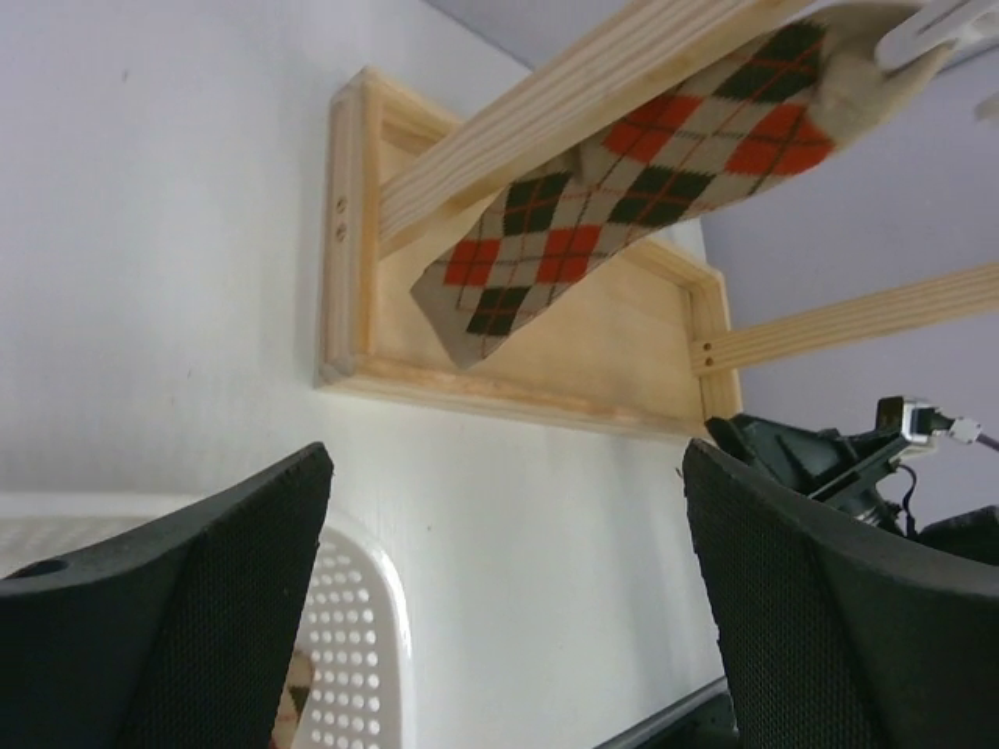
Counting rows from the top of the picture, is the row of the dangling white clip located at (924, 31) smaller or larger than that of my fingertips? The row number is smaller for the dangling white clip located at (924, 31).
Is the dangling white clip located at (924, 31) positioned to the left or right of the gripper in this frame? Right.
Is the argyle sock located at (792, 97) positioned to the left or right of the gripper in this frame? Right.
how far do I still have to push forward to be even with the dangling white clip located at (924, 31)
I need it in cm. Roughly 15.8 centimetres.
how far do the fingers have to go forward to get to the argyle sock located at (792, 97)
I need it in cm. 16.9 centimetres in the pointing direction.
